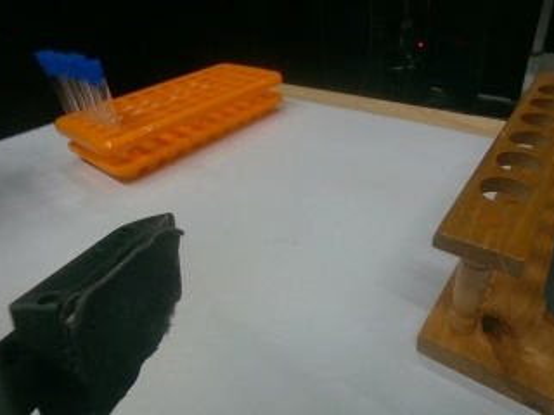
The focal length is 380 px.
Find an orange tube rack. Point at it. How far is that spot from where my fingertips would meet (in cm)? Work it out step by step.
Where the fingertips would meet: at (352, 228), depth ≈ 11.2 cm
Orange tube rack: at (177, 114), depth ≈ 39.7 cm
Ahead = object depth − fingertip depth = 39.7 − 11.2 = 28.5 cm
Right of the fingertips ≈ -16.2 cm
Down from the fingertips ≈ -10.4 cm
Straight-line distance = √(ahead² + right² + down²) = √(28.5² + (-16.2)² + (-10.4)²) = 34.4 cm
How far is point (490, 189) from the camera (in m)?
0.183
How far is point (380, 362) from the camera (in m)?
0.200
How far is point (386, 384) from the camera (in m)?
0.190
